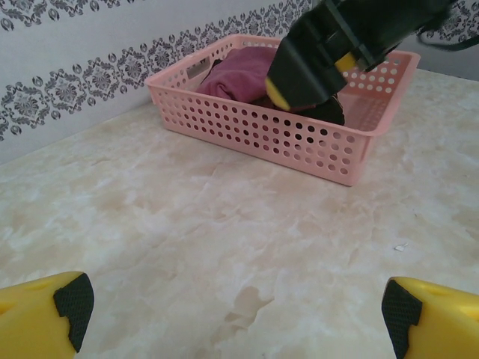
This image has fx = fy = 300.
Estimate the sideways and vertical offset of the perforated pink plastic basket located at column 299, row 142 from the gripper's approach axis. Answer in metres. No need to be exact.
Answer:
You'd move 0.07 m to the right and 0.04 m down.
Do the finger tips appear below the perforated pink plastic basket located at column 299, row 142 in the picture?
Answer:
Yes.
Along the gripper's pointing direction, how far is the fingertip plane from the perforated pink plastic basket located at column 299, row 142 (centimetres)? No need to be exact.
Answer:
Roughly 27 cm.
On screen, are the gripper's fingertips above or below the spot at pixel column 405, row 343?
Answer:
The gripper's fingertips appear above the spot at pixel column 405, row 343 in the image.
